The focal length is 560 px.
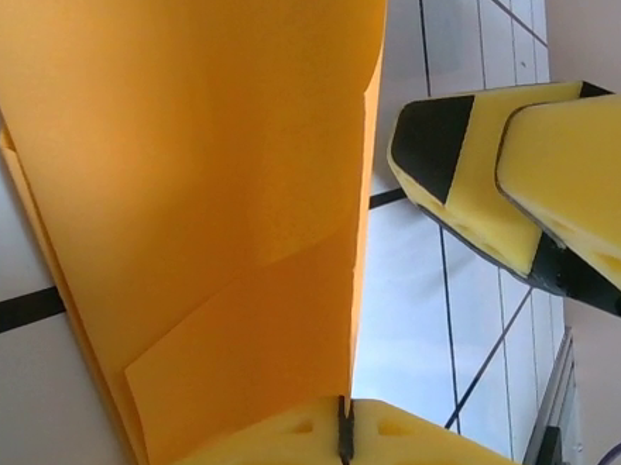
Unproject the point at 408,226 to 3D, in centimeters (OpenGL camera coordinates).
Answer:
(3.5, 0.2, -19.9)

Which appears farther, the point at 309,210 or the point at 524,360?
the point at 524,360

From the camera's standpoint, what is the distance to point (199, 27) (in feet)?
0.308

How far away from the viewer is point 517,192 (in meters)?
0.097

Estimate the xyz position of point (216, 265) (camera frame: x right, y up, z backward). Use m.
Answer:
(-0.017, -0.006, -0.102)

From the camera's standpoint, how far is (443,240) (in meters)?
0.232

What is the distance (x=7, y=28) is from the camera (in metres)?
0.073

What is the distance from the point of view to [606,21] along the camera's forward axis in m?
0.571

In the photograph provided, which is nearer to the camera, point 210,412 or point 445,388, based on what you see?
point 210,412

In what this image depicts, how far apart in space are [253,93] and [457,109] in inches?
2.54

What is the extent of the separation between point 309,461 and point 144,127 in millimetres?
56

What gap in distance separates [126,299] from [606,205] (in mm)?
79

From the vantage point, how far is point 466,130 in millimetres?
144

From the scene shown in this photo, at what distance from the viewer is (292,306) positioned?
10.3 cm

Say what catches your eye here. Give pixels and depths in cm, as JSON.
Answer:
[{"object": "sheet", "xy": [213, 137], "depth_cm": 9.9}]

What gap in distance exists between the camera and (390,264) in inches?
7.22
